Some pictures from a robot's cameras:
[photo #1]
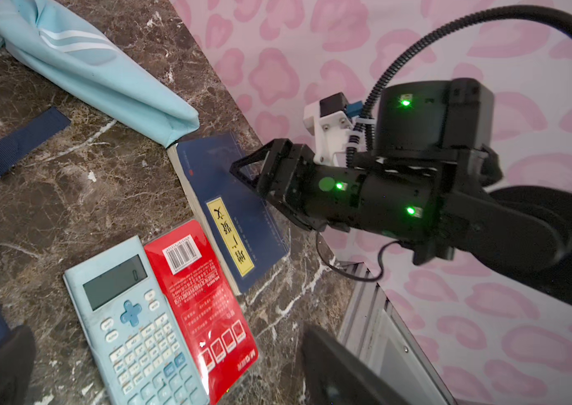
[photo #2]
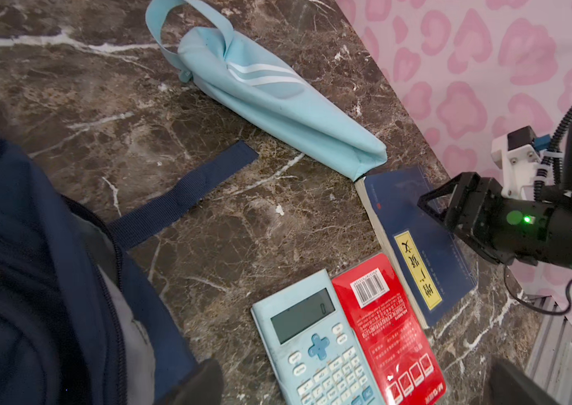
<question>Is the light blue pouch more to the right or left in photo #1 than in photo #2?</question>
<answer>left</answer>
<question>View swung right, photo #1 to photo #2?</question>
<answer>no</answer>
